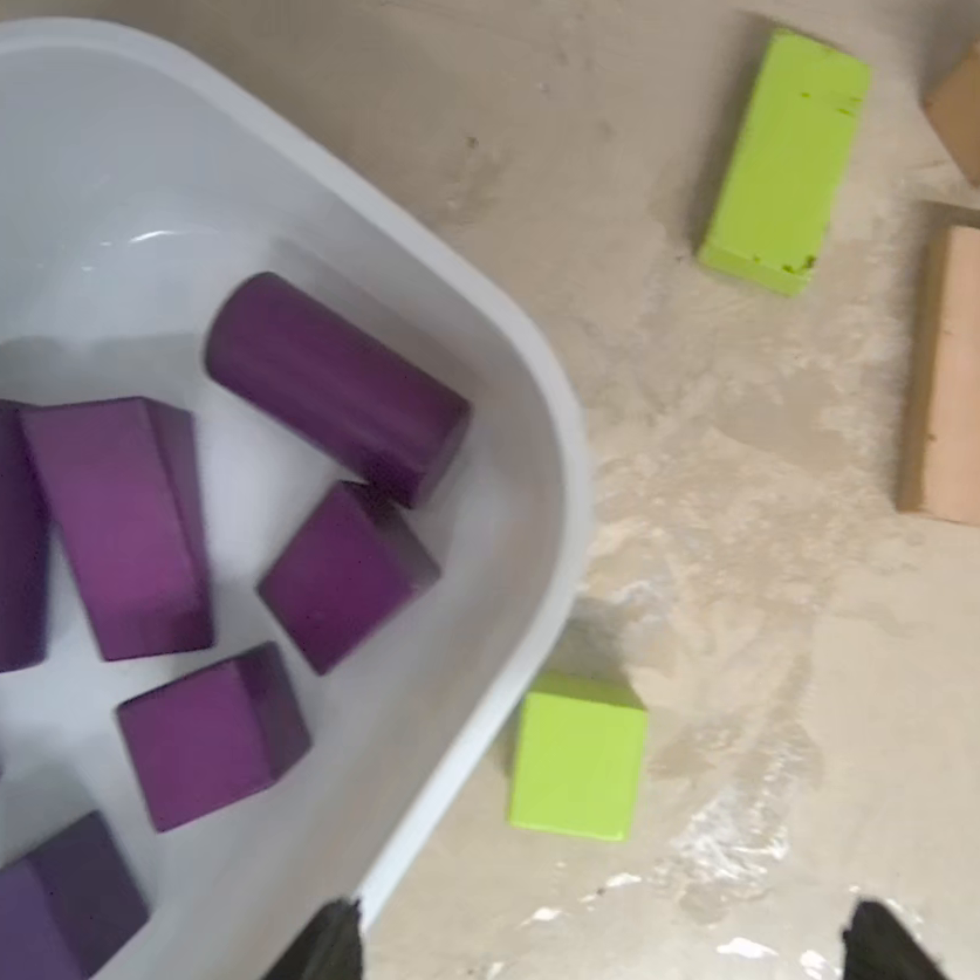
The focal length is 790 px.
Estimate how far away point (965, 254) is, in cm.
21.2
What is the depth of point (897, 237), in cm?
22.5
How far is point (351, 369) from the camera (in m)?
0.181
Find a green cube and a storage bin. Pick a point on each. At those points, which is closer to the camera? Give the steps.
Green cube: at (574, 759), depth: about 18.3 cm
Storage bin: at (4, 53), depth: about 14.7 cm
Depths: 14.7 < 18.3
Closer to the camera: storage bin
